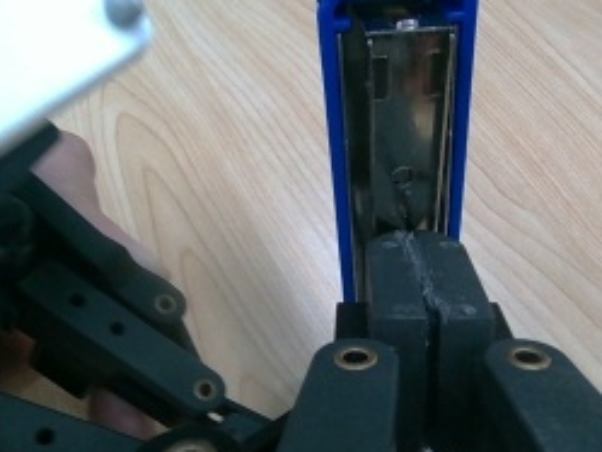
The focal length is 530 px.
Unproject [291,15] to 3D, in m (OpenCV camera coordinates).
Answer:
(-0.004, -0.117, 0.301)

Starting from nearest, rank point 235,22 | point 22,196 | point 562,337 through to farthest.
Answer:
point 22,196 → point 562,337 → point 235,22

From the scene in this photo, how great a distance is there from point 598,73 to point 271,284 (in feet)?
0.655

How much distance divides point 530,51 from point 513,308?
0.156 meters

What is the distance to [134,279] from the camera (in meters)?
0.126

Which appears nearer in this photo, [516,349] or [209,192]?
[516,349]

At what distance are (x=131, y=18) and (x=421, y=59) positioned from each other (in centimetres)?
4.7

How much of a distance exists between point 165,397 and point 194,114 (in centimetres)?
16.9

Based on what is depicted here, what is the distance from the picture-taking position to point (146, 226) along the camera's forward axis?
22.4 centimetres

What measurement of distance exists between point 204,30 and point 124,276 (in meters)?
0.212

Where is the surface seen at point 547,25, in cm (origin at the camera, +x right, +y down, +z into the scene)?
(13.8, -11.2, 28.2)

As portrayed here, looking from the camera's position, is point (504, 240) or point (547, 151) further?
point (547, 151)

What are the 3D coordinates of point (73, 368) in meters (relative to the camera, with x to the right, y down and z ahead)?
(-0.052, 0.033, 0.127)

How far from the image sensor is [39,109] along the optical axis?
7.2 centimetres

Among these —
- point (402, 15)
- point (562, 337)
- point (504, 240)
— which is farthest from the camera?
point (504, 240)

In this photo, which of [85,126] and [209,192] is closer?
[209,192]

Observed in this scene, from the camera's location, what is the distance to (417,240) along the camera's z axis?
99mm

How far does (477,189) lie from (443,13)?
0.142 meters

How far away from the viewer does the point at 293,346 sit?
0.186m

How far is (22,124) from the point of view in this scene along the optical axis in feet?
0.231

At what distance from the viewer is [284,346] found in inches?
7.33

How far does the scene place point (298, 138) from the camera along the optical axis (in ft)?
0.804

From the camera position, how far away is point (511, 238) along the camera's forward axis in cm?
20.3
